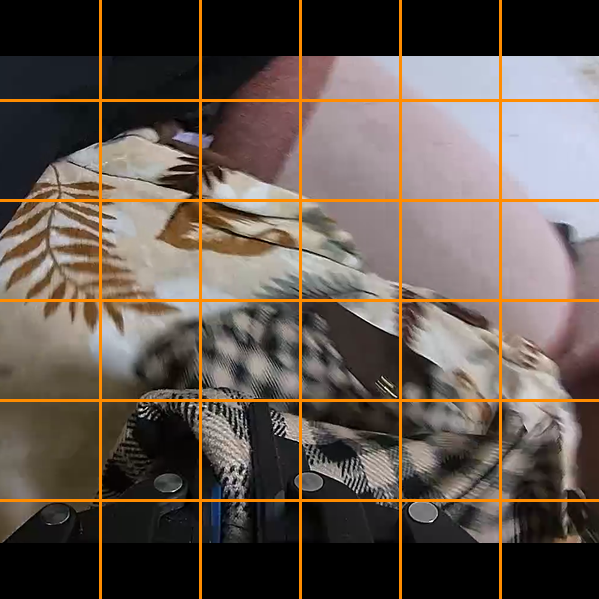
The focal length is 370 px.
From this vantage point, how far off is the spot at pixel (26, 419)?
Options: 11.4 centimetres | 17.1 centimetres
17.1 centimetres
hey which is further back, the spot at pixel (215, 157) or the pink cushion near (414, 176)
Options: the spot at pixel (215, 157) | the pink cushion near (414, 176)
the pink cushion near (414, 176)
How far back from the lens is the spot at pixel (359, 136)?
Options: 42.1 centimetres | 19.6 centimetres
42.1 centimetres
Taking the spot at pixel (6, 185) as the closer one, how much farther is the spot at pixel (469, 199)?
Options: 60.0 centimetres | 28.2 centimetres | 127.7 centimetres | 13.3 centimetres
28.2 centimetres
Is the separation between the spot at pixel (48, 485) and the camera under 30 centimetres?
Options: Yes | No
Yes
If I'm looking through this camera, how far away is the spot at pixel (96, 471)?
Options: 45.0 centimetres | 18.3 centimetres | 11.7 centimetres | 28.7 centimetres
18.3 centimetres
